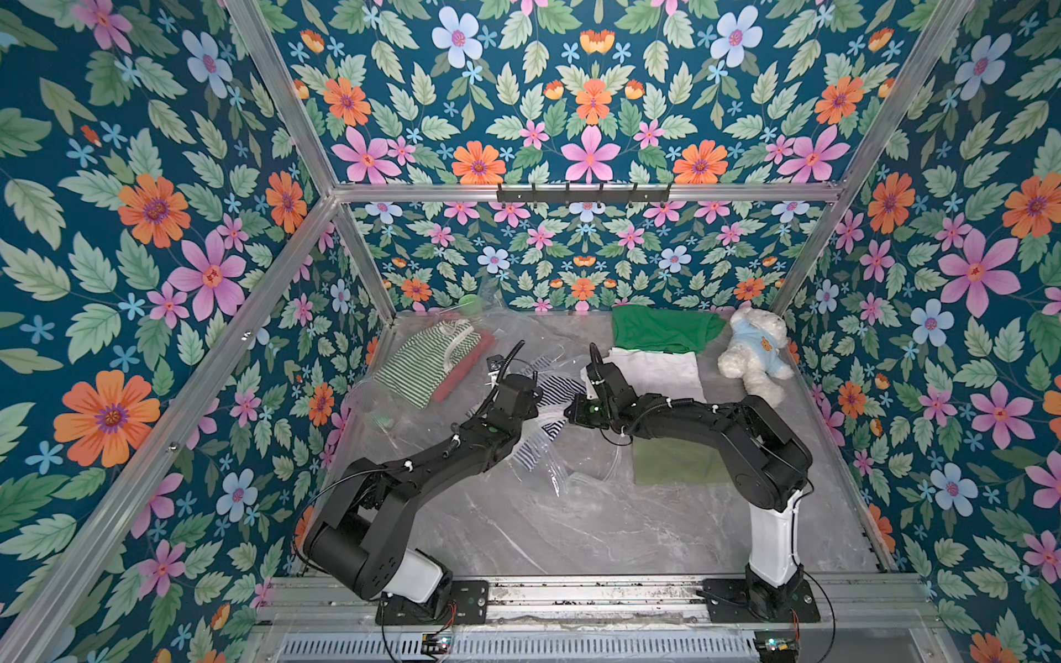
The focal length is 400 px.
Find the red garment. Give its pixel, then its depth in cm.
(469, 358), 106.2 cm
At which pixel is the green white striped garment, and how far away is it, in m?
(414, 371), 1.039 m
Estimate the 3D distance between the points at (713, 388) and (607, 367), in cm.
40.3
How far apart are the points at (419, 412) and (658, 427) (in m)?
0.598
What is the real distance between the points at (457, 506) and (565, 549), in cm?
24.6
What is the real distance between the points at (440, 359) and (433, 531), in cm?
41.6
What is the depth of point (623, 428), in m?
0.735
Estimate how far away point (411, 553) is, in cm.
57.2
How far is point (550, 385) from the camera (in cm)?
104.9
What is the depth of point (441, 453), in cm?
54.5
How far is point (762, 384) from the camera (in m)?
0.978
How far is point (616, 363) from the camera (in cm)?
107.9
